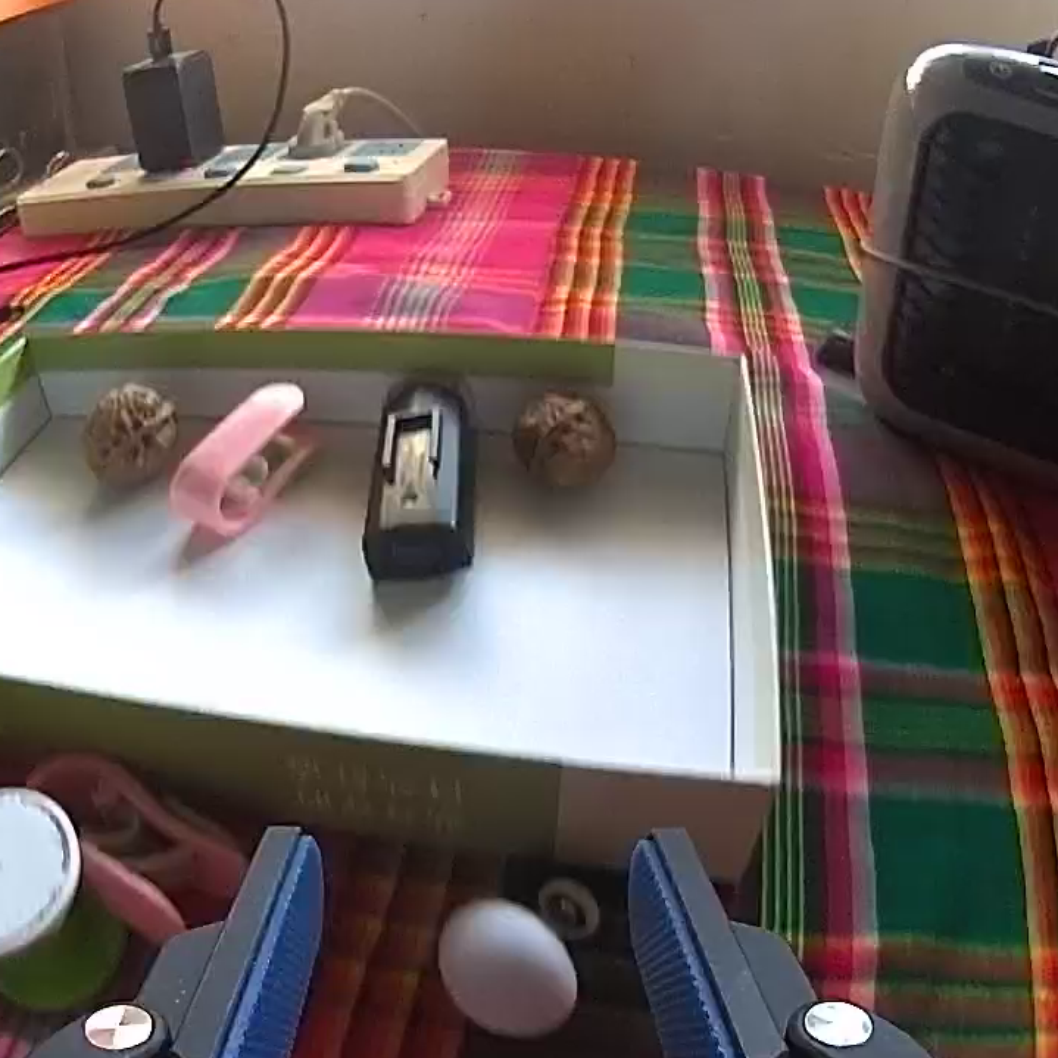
From where the camera sits, is the brown wicker ball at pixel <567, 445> closer or farther than the white egg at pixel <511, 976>?
farther
Judging by the image, which way, down or up, should the brown wicker ball go to reach the shallow green-and-white box at pixel <567, 696>?
down
When the white egg is moved over to the shallow green-and-white box at pixel <567, 696>, does it end up farther from the camera or closer to it?
farther
in the picture, is the white egg down or up relative to the shallow green-and-white box at pixel <567, 696>?
down
Is the brown wicker ball too wide for a 0.01 metres grip? Yes or no?
yes
